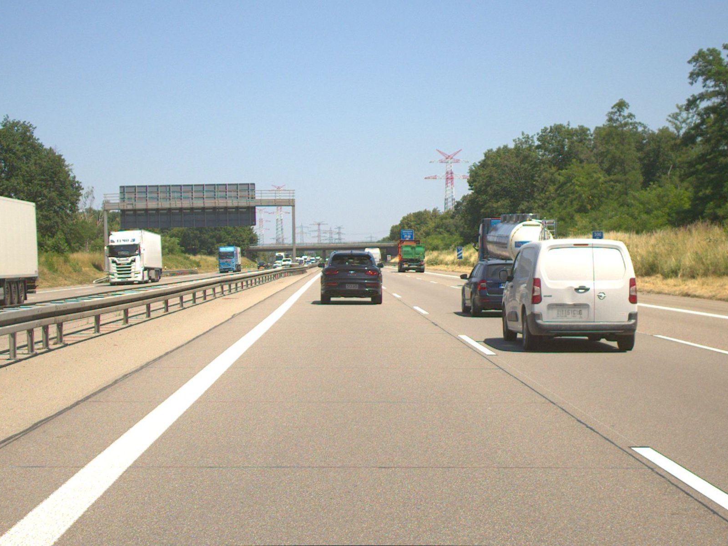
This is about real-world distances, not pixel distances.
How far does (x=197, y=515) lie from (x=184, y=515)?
2.9 inches

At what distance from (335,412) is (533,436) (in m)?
2.53

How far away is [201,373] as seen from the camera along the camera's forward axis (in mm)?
20004

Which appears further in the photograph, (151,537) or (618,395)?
(618,395)

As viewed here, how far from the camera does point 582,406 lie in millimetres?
15948

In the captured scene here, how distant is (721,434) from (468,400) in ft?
11.7

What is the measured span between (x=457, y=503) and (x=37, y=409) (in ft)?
22.4

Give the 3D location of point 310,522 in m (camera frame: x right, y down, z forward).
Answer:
(-0.31, 1.42, 8.97)

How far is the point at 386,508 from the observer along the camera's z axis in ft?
31.0

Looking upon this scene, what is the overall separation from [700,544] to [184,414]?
7.37 m

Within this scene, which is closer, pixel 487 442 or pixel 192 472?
pixel 192 472

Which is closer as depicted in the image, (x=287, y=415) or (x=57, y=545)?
(x=57, y=545)

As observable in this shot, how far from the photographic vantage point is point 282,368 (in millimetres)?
20812

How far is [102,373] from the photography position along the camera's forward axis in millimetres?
19751

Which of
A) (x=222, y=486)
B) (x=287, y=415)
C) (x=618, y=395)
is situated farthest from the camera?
(x=618, y=395)

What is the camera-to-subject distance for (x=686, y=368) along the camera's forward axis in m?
21.2

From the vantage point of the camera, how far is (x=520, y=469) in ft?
36.7

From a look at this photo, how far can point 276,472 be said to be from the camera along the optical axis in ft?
36.2

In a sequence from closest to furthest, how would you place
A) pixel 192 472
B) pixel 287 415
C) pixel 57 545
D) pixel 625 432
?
pixel 57 545, pixel 192 472, pixel 625 432, pixel 287 415

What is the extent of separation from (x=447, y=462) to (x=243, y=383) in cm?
717

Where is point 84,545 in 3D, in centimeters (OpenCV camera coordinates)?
(-148, 144, 827)

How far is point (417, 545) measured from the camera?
8.28 m

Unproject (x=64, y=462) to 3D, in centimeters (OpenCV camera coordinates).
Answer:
(-220, 138, 1143)
